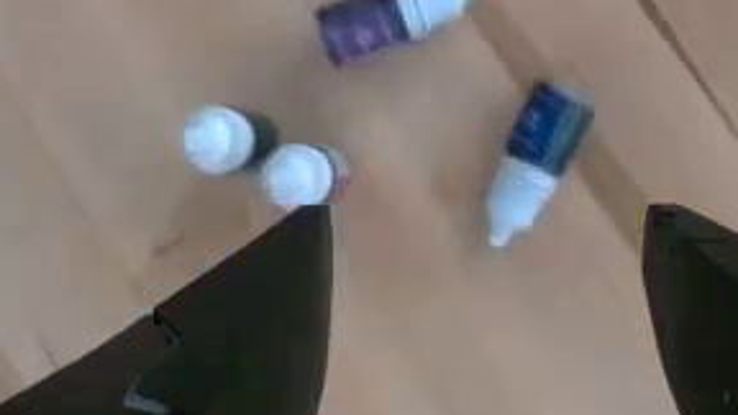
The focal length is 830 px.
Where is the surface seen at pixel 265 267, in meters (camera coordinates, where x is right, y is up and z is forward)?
(-0.010, -0.006, 0.086)

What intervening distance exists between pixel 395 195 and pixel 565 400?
7.8cm

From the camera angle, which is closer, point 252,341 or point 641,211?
point 252,341

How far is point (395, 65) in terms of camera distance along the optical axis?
0.25 m

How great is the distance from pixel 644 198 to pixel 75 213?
0.572 ft

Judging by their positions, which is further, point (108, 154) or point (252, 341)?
point (108, 154)

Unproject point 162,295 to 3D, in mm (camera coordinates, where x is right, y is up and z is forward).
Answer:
(-63, -26, 266)

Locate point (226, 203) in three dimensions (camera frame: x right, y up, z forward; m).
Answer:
(-0.043, 0.002, 0.261)

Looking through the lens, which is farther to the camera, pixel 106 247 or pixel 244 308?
pixel 106 247

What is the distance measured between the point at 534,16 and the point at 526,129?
3.8cm

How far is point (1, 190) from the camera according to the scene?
27.2cm

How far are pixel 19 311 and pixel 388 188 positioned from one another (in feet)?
0.40

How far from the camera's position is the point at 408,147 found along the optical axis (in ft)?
0.82

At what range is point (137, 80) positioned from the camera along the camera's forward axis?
10.35 inches

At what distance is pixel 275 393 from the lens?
78 millimetres

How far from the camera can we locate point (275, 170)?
0.22 m

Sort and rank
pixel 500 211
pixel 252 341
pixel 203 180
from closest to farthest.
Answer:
1. pixel 252 341
2. pixel 500 211
3. pixel 203 180

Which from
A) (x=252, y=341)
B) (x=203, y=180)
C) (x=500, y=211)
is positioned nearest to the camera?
(x=252, y=341)

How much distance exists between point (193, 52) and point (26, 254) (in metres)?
0.08

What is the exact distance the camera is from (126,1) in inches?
10.31

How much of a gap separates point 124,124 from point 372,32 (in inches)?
3.41

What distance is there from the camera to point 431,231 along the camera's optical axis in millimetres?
252

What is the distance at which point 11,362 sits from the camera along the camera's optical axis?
0.28 metres
